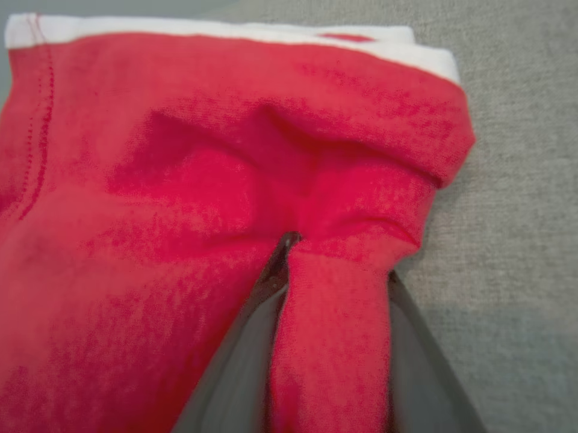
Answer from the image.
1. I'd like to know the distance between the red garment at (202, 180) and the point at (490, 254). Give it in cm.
8.9cm
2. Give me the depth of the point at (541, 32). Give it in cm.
10.0cm
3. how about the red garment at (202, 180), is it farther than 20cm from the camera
No
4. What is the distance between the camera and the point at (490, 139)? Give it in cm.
9.1cm
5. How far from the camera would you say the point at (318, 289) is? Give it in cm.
7.2cm
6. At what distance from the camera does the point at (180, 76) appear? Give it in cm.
9.0cm
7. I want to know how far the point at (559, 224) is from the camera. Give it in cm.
7.6cm
